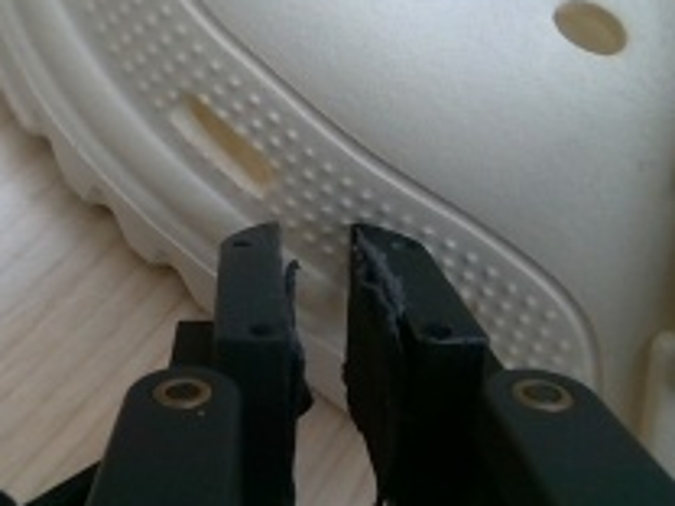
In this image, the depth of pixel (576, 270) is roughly 11.1 cm.
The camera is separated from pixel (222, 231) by 10.8 cm.
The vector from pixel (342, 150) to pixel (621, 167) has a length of 4.0 cm.
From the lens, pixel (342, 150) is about 11.0 cm away.
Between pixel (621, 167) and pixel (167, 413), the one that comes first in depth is pixel (167, 413).
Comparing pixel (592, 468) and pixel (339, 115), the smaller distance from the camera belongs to pixel (592, 468).
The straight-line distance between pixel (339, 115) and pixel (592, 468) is 6.3 cm.
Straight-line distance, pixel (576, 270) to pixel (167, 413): 7.0 cm.
